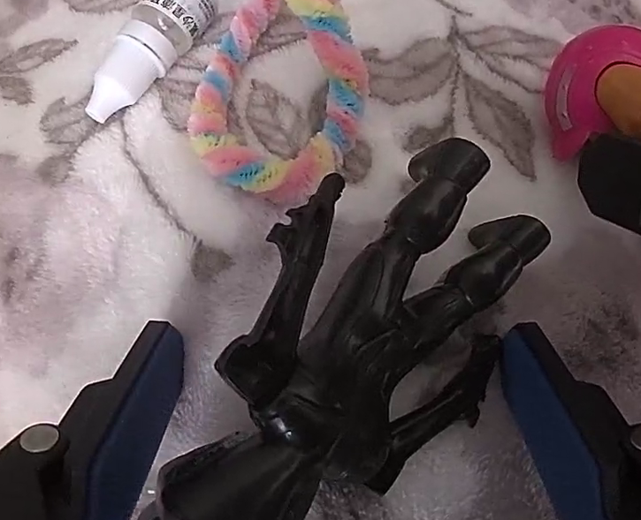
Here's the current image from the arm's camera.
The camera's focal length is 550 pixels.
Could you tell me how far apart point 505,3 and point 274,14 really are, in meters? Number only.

0.077

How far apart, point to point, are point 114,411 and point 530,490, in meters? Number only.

0.085

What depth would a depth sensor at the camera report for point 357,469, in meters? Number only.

0.092

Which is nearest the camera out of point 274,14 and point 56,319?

point 56,319

